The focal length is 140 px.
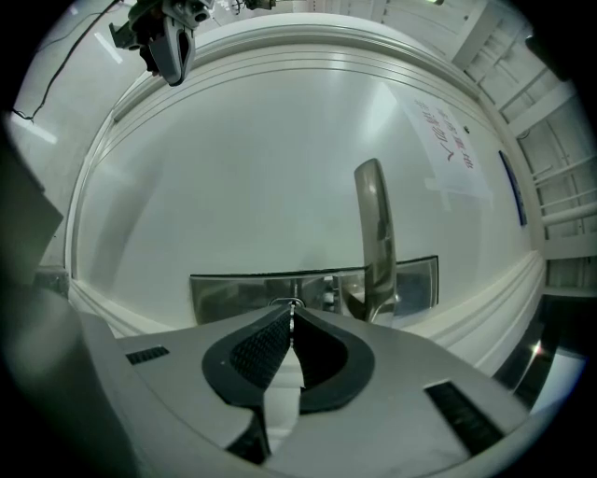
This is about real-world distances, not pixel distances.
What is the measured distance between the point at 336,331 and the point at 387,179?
194 millimetres

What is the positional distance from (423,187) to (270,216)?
0.230m

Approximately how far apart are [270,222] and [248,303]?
0.097 meters

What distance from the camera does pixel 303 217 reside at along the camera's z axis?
0.164 meters

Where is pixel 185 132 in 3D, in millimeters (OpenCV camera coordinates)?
(-219, -204, 192)

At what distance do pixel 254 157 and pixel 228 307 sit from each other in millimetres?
198

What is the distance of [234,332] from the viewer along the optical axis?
0.062m

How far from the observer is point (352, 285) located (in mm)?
141

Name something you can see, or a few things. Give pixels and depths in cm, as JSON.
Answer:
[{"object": "steel lock plate", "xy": [233, 294], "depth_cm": 14.8}, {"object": "lever handle", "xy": [375, 233], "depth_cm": 9.2}]

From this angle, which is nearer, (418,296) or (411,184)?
(418,296)

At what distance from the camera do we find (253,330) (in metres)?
0.067

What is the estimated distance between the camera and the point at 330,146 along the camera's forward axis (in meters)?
0.176

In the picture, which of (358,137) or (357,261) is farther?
(358,137)

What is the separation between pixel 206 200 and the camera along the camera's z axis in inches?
6.74

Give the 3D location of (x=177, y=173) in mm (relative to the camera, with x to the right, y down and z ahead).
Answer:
(-198, -105, 179)

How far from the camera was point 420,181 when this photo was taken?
0.166 m

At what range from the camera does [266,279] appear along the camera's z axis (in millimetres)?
150
